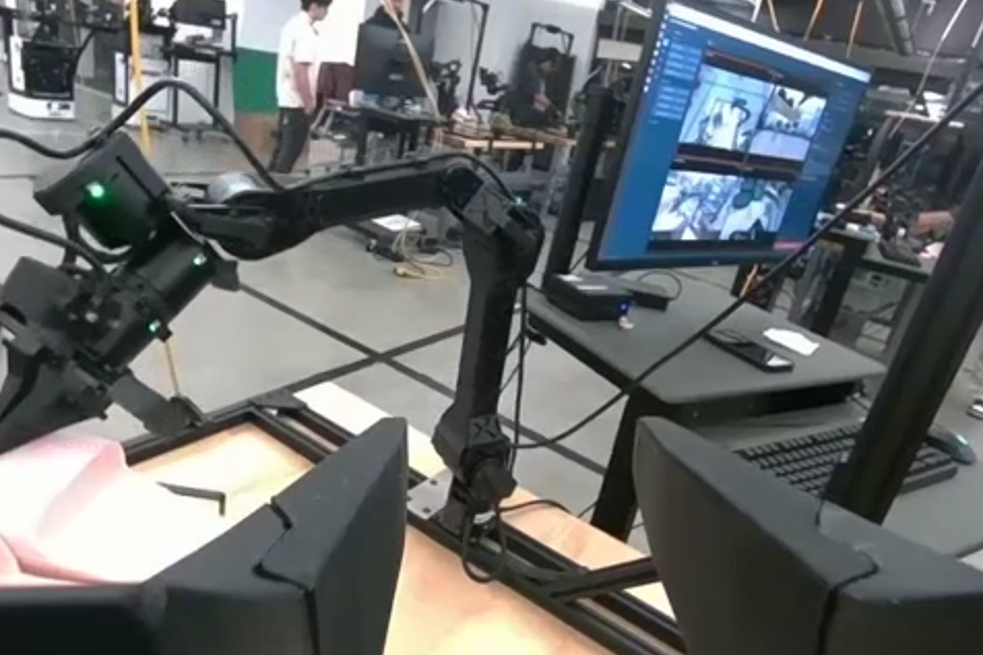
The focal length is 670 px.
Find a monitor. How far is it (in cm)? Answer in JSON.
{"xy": [744, 102], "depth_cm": 110.4}
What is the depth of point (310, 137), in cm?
487.6
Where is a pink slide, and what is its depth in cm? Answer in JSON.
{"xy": [42, 515], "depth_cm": 45.5}
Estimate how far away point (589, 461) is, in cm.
257.6
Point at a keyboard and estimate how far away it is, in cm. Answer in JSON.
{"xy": [800, 457], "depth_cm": 95.8}
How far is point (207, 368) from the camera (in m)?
2.822
